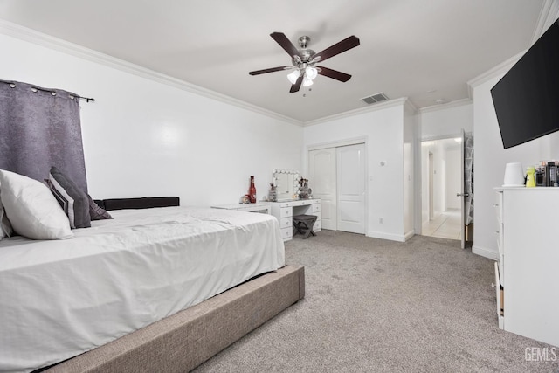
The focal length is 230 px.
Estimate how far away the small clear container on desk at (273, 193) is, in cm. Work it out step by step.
Opposite edges: (272, 182), (272, 201)
Actual size: about 38.6 cm
Size in the image = 201 - 182 = 19 px
Distance from the camera = focal length * actual size / size in the image = 230 * 38.6 / 19 = 467.3 cm
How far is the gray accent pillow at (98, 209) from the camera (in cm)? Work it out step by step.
Opposite edges: (87, 195), (112, 219)
Actual size: about 29.5 cm
Size in the image = sqrt((112 - 87)^2 + (219 - 195)^2) = 35 px
Distance from the camera = focal length * actual size / size in the image = 230 * 29.5 / 35 = 193.9 cm
